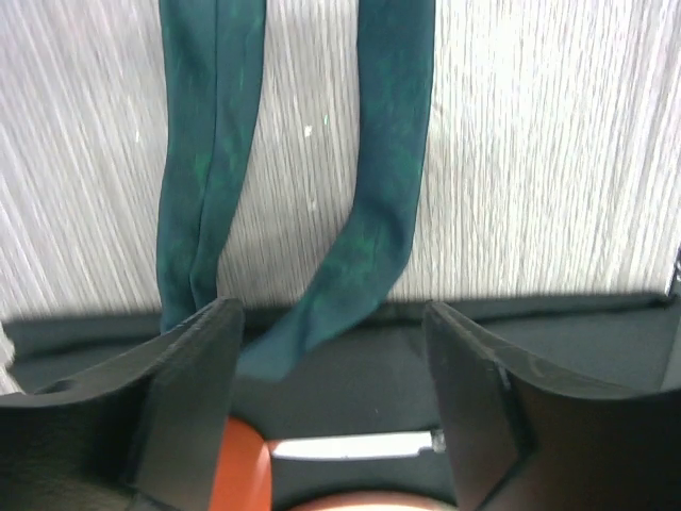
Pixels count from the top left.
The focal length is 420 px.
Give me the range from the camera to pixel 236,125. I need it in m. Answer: The depth is 0.180 meters.
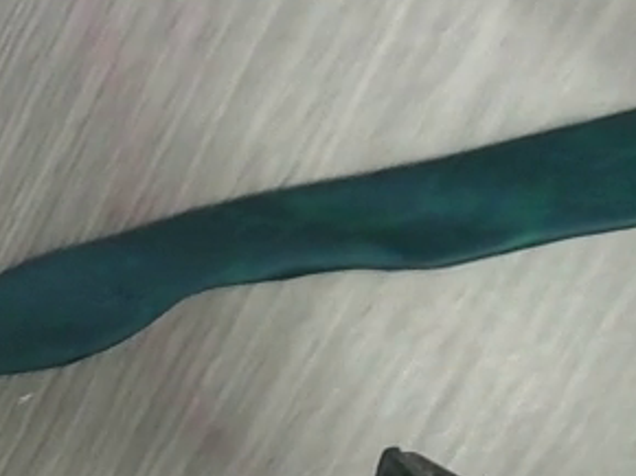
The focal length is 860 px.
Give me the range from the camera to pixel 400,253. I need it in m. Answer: The depth is 0.215 meters.
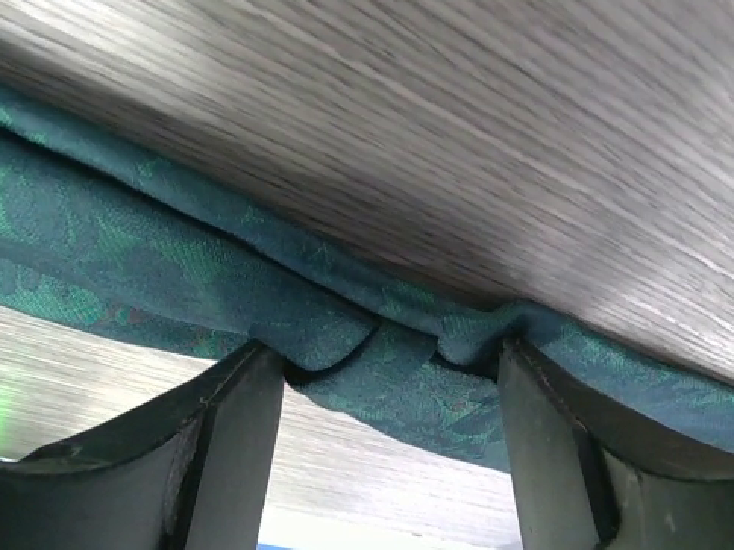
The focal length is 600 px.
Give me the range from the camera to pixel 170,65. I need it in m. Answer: The depth is 0.090 meters.
